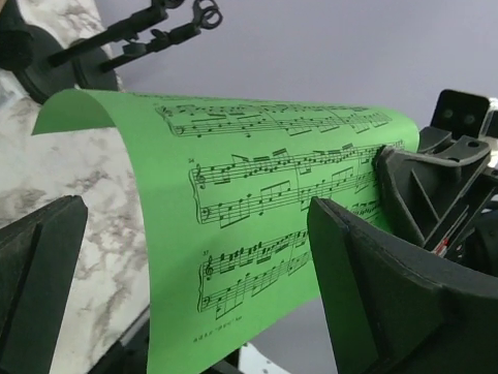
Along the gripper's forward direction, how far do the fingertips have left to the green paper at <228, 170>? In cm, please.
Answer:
2.6 cm.
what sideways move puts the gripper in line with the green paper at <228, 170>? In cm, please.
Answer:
1.3 cm to the right.
